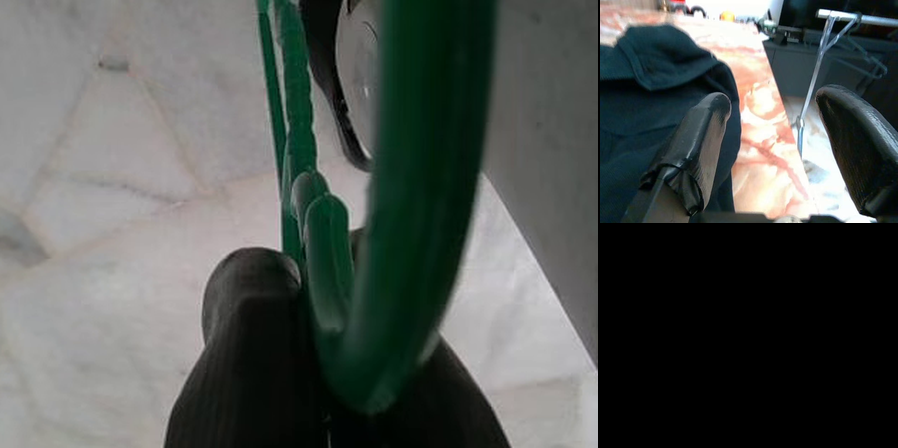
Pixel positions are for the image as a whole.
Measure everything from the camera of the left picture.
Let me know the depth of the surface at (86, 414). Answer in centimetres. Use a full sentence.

Looking through the camera, the surface at (86, 414) is about 72.4 cm away.

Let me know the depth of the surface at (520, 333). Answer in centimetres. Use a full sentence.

Looking through the camera, the surface at (520, 333) is about 69.9 cm away.

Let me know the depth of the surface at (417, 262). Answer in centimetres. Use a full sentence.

Looking through the camera, the surface at (417, 262) is about 7.0 cm away.

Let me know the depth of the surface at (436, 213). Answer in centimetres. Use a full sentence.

Looking through the camera, the surface at (436, 213) is about 6.8 cm away.

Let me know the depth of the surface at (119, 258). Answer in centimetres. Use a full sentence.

Looking through the camera, the surface at (119, 258) is about 65.1 cm away.

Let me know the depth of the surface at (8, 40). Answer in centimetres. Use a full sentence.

Looking through the camera, the surface at (8, 40) is about 56.7 cm away.

